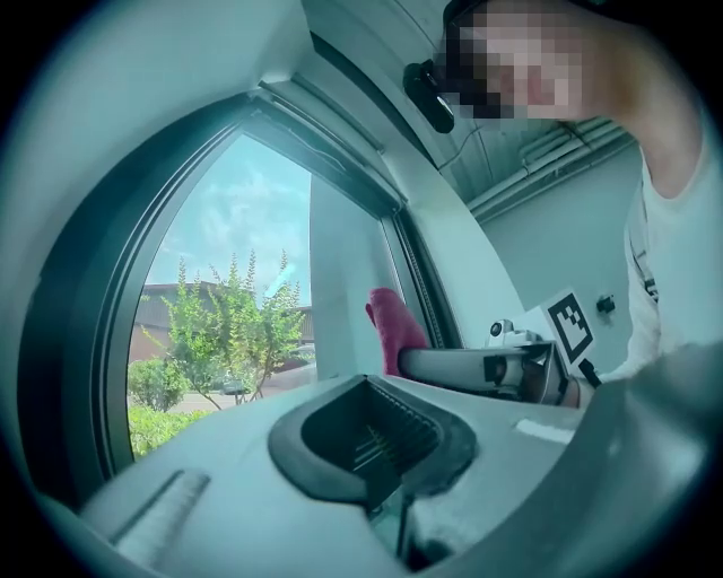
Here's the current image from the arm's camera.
**Of the two, pixel (338, 152) and the cloth @ (391, 327), which one is farther back?**
Pixel (338, 152)

**Of the two, pixel (478, 261) and pixel (490, 342), which one is farther back?**
Pixel (478, 261)

**Of the two, pixel (386, 254) and pixel (464, 193), which one is farther back?**
Pixel (464, 193)

**Of the two, pixel (381, 173) and pixel (479, 192), which one is farther back?**
Pixel (479, 192)

**Find the distance between the cloth @ (391, 327) and pixel (381, 173). Give it in cm.**
70.4 cm

